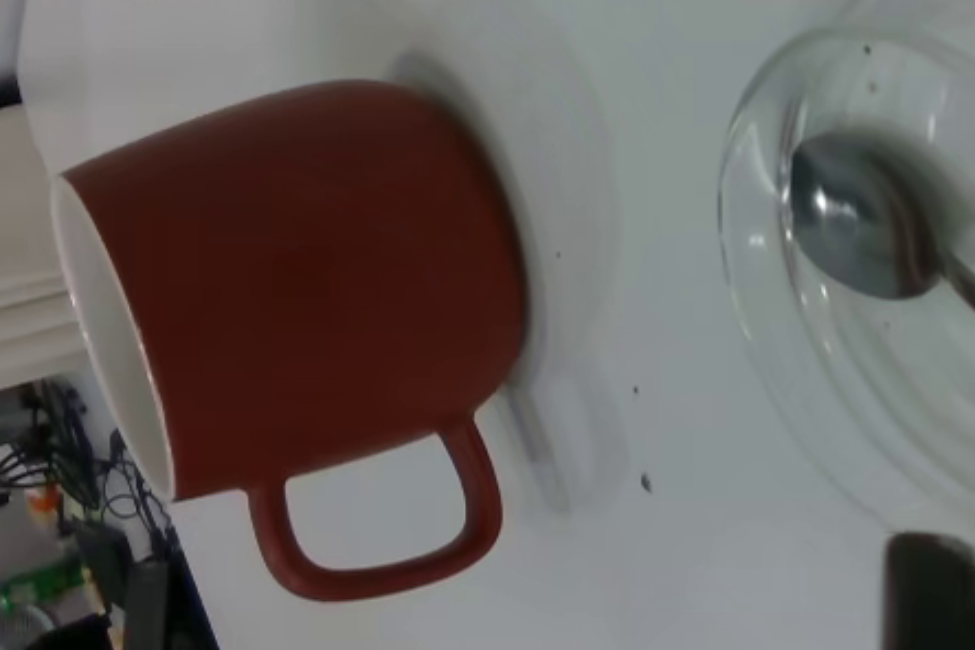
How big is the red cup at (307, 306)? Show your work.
Real span: about 12.2 cm
Edge pixels: (240, 105), (401, 589)
Span in the image = sqrt((401 - 240)^2 + (589 - 105)^2) = 510 px
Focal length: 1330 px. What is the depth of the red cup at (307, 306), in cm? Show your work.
Distance from the camera = focal length * real span / span in the image = 1330 * 12.2 / 510 = 31.8 cm
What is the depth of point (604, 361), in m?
0.311
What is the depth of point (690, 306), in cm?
27.3
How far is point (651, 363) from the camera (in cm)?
29.3
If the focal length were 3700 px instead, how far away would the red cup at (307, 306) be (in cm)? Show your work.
Distance from the camera = focal length * real span / span in the image = 3700 * 12.2 / 510 = 88.5 cm
